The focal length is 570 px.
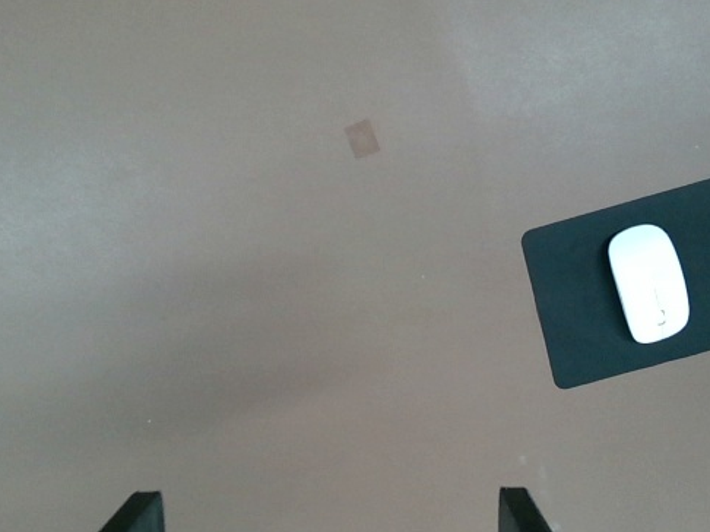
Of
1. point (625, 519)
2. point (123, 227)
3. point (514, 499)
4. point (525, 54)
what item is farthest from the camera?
point (625, 519)

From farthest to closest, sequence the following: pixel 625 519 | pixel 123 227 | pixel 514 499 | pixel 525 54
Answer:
pixel 625 519
pixel 123 227
pixel 525 54
pixel 514 499

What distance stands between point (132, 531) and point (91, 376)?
47.7cm

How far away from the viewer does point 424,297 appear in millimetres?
531

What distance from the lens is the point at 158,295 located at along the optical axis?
0.54m

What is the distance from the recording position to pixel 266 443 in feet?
1.85

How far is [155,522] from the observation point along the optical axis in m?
0.14

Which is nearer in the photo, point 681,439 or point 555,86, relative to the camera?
point 555,86

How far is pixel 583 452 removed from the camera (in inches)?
21.84

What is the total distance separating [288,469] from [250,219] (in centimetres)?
25.4

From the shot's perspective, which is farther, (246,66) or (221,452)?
(221,452)

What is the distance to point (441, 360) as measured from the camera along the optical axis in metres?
0.54

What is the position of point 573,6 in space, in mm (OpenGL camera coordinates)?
(186, 221, -482)

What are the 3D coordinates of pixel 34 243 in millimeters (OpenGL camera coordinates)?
(-300, 21, -535)

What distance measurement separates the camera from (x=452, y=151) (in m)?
0.51

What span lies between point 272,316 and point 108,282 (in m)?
0.16

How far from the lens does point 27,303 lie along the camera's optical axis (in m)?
0.55

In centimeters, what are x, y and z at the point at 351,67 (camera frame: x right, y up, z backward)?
(-0.3, 17.2, -49.7)

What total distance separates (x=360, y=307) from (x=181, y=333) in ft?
0.57

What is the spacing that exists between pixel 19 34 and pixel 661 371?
66.3cm

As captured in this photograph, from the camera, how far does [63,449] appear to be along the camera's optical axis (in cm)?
57.3

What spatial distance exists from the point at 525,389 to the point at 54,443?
475 millimetres

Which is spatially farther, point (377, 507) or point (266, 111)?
point (377, 507)
